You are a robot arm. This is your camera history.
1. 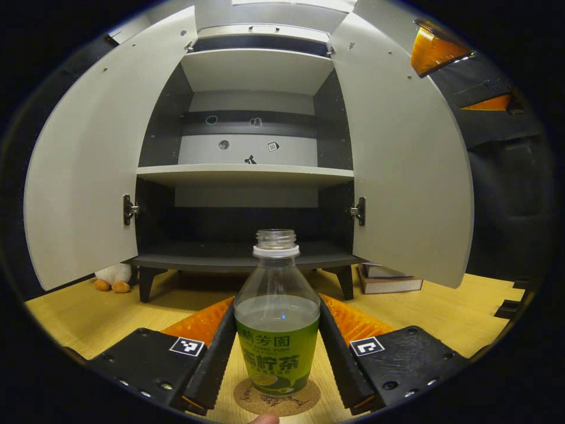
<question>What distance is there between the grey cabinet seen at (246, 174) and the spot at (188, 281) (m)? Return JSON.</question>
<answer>{"result_m": 0.421}</answer>
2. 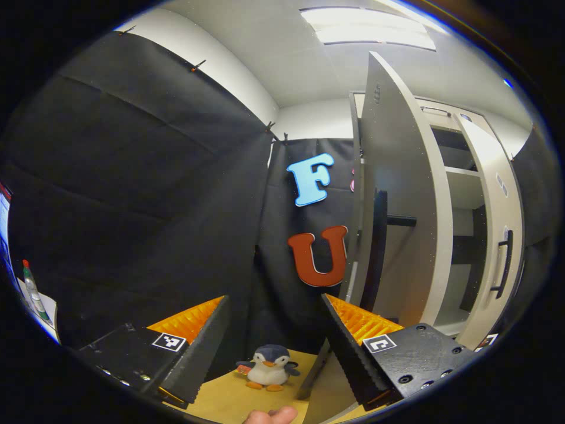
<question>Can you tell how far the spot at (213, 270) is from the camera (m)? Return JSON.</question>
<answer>{"result_m": 0.770}</answer>
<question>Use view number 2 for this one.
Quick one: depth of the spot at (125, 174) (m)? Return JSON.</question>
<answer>{"result_m": 0.428}</answer>
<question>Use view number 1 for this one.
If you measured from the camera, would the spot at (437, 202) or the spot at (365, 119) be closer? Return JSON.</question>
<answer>{"result": "spot at (437, 202)"}</answer>
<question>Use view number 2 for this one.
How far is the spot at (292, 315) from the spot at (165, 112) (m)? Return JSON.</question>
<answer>{"result_m": 1.247}</answer>
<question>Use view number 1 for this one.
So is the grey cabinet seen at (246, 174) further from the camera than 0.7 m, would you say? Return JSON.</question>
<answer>{"result": false}</answer>
